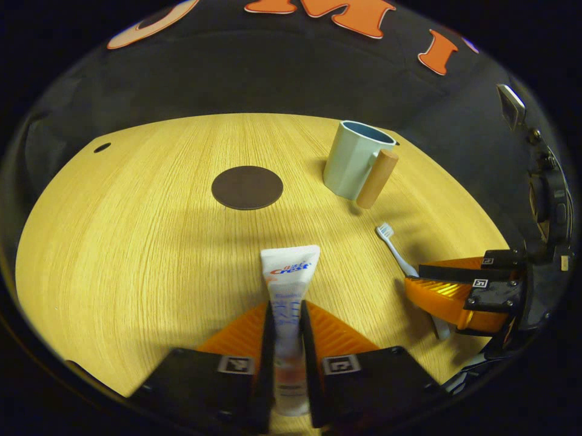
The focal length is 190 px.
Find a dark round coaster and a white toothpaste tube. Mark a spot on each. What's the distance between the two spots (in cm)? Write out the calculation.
Dark round coaster: pixel (246, 188), depth ≈ 25.1 cm
White toothpaste tube: pixel (289, 264), depth ≈ 16.7 cm
Gap in the image plane ≈ 10.9 cm
Depth gap = 25.1 - 16.7 = 8.4 cm
Distance = sqrt(gap in the image plane^2 + depth gap^2) = sqrt(10.9^2 + 8.4^2) = 13.8 cm
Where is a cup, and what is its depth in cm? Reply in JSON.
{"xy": [362, 146], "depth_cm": 20.6}
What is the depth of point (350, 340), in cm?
8.1
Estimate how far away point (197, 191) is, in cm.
24.0
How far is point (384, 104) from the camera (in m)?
0.537
